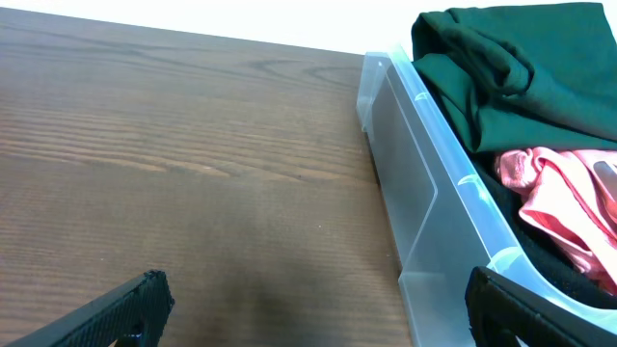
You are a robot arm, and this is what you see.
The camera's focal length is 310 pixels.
Along the camera's viewing axis, the point at column 264, row 322 is 22.1 cm out.
The range from the camera to the point at column 501, row 143 is 22.0 cm.
The point at column 38, row 173 lies at a distance from the point at column 140, row 116 of about 11.7 cm.
The point at column 369, row 194 and the point at column 264, row 322 sit about 16.8 cm from each other.
In camera coordinates, the point at column 362, row 148 has a depth of 38.5 cm.
In the depth comparison of the point at column 369, row 194 and the point at column 147, row 309, the closer one is the point at column 147, row 309.
The depth at the point at column 140, row 116 is 36.3 cm.
